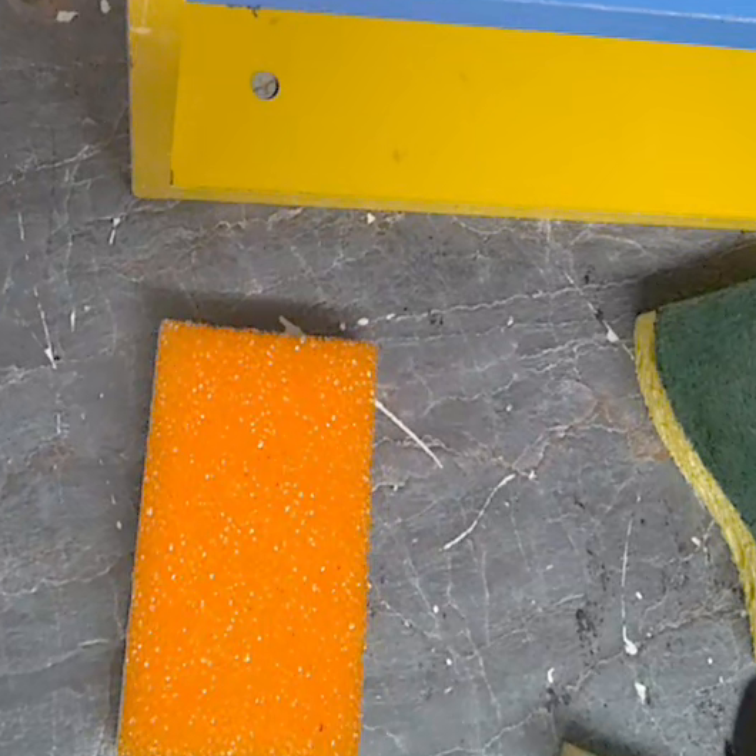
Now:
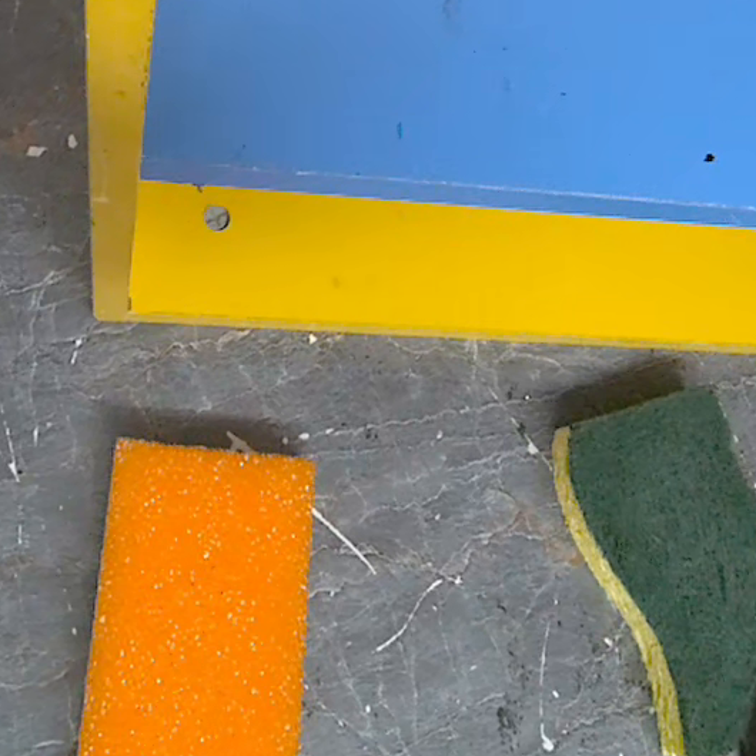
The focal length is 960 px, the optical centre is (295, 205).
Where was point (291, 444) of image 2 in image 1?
[349, 329]
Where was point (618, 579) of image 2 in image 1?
[709, 474]
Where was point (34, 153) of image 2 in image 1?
[64, 18]
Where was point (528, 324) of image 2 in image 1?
[607, 202]
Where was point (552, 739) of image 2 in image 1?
[635, 642]
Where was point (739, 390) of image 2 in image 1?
out of view
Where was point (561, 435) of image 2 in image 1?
[645, 321]
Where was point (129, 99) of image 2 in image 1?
out of view
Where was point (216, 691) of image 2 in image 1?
[273, 587]
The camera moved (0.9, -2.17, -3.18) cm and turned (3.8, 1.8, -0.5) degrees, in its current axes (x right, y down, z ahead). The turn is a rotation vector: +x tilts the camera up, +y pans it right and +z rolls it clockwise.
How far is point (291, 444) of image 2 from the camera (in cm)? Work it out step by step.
Match in image 1: (349, 329)
Lens distortion: small, but non-square pixels can throw off triangulation
Depth ≈ 35.4 cm
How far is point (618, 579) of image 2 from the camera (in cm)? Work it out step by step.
Match in image 1: (709, 474)
Lens distortion: small, but non-square pixels can throw off triangulation
Depth ≈ 33.8 cm
